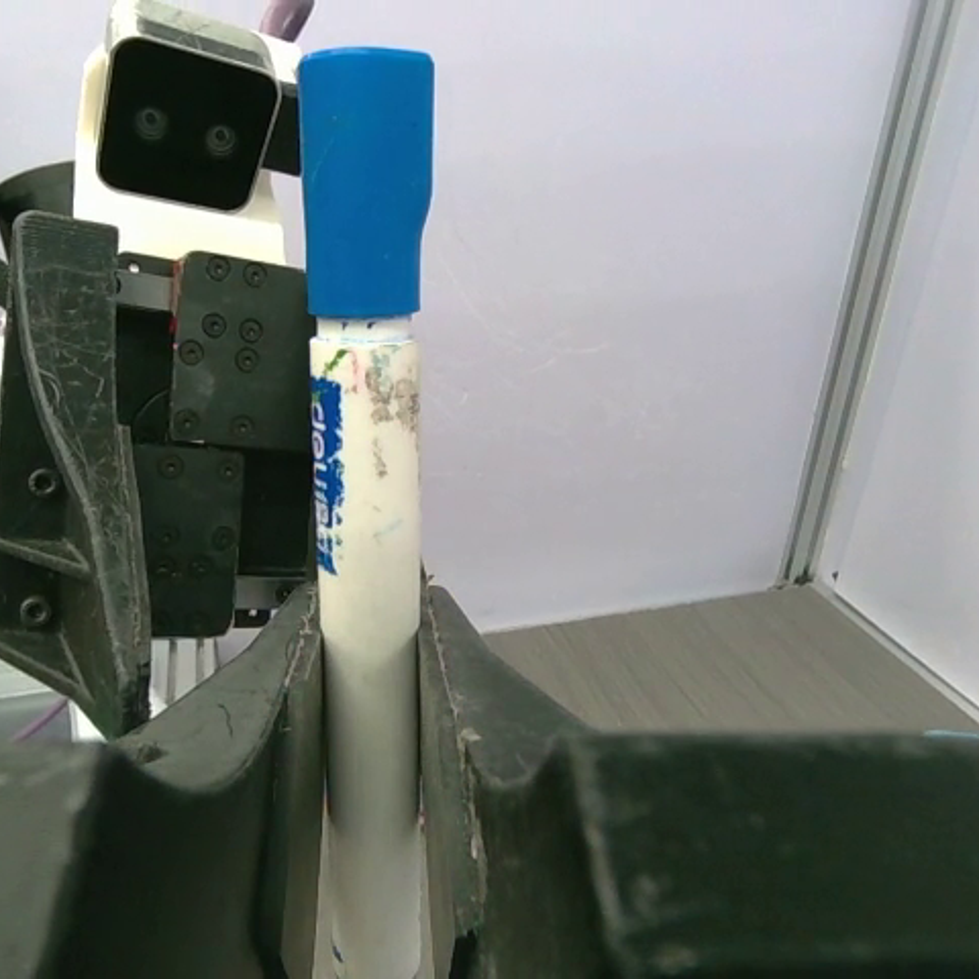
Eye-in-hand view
**Whats the length of the blue pen cap
Measure in centimetres. No need to be exact.**
3cm

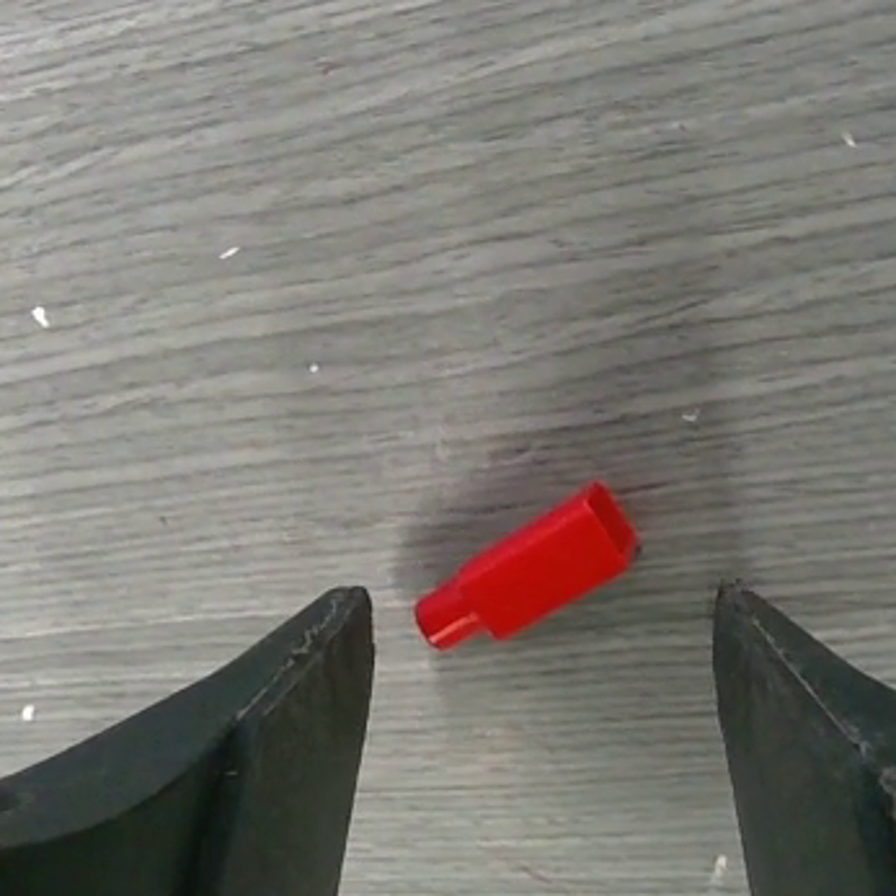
**Whats the length of the red cap
Measure in centimetres. No need to be exact.**
4cm

